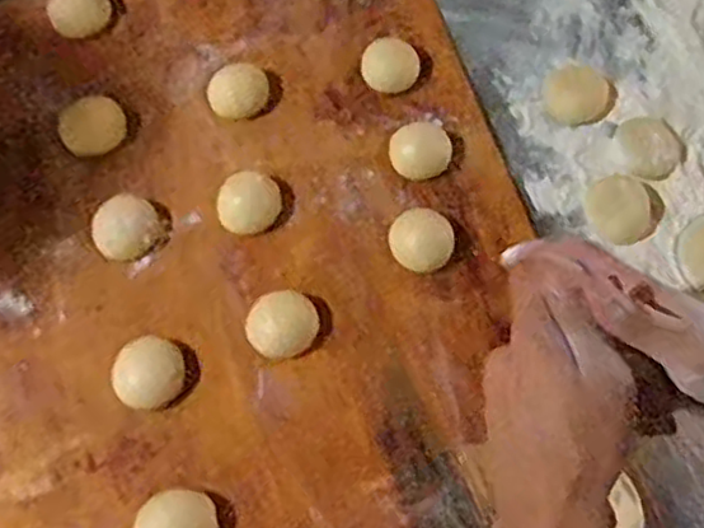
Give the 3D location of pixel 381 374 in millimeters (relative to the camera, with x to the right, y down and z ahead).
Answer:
(22, 76, 580)

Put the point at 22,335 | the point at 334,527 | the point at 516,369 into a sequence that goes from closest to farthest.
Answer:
the point at 516,369 < the point at 334,527 < the point at 22,335

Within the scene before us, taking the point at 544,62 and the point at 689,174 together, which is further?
the point at 544,62

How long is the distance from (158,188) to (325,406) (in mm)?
211

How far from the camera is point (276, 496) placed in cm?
55.7

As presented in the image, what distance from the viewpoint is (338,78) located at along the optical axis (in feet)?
2.191

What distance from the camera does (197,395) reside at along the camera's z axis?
592mm

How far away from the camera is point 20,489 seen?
1.918 ft

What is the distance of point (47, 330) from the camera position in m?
0.620

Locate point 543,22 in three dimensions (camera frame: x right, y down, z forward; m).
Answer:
(0.162, -0.207, 0.671)

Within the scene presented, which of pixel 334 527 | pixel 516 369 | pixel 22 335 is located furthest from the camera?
pixel 22 335

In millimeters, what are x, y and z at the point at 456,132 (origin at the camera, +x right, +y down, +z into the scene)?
(82, -103, 635)

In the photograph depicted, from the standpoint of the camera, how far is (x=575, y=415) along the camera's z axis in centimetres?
38.3

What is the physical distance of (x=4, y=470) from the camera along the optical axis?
593mm

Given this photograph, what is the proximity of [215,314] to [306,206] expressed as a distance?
0.103 metres

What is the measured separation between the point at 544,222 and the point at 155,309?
11.42 inches

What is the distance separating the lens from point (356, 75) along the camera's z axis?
0.665 m

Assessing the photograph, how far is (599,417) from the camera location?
38.0 centimetres

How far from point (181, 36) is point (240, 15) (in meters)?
0.051

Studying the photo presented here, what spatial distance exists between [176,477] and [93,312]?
136 mm

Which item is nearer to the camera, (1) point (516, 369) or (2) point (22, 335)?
(1) point (516, 369)

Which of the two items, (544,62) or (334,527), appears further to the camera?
(544,62)

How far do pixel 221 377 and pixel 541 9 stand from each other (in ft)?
1.298
